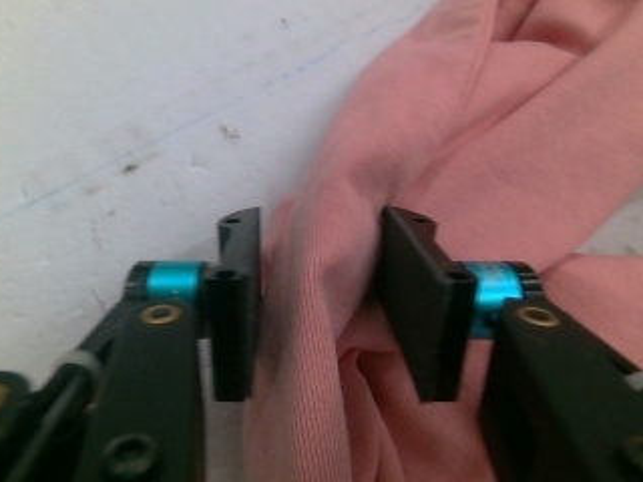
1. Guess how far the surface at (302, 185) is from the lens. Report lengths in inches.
Looking through the camera, the surface at (302, 185) is about 4.7in away.
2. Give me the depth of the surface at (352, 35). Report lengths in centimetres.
The surface at (352, 35) is at a depth of 16.6cm.
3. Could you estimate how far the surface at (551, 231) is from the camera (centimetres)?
The distance from the camera to the surface at (551, 231) is 12.4cm.
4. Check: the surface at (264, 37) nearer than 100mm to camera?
nope
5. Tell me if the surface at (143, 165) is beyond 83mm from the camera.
yep
